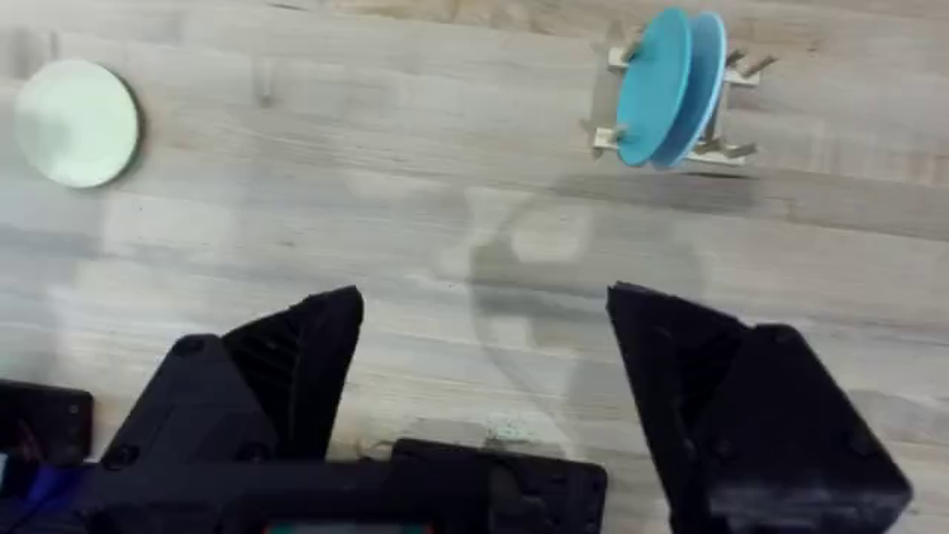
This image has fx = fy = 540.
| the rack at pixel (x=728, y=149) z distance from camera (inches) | 18.2 |
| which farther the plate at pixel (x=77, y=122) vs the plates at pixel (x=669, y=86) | plate |
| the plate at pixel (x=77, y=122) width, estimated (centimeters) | 12.3 |
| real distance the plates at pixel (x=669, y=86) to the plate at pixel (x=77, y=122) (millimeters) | 517 |
